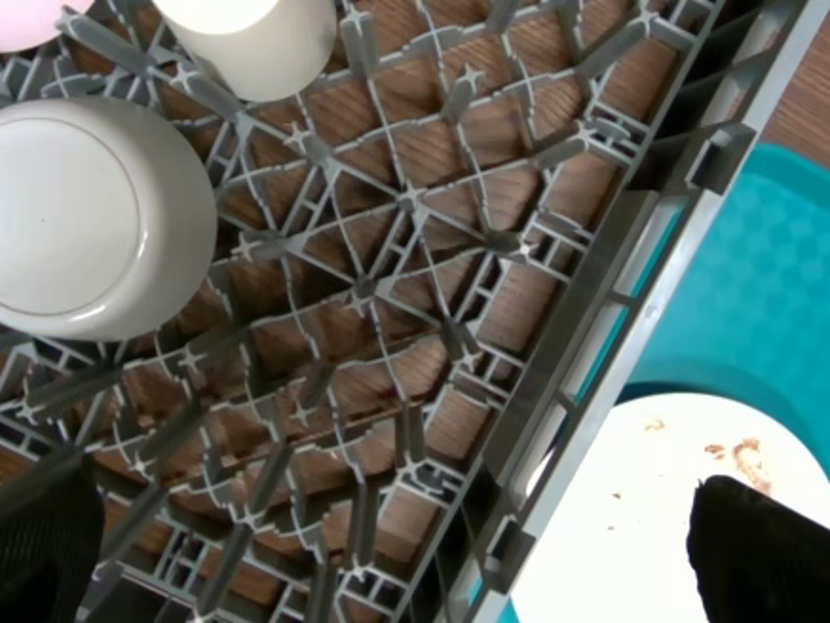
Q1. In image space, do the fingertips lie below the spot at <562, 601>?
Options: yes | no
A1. no

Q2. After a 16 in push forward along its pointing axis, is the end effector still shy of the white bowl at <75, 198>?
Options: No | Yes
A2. No

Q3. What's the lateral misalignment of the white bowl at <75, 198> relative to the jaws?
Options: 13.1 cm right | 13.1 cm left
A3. 13.1 cm left

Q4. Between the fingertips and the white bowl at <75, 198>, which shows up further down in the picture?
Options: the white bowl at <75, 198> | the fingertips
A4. the fingertips

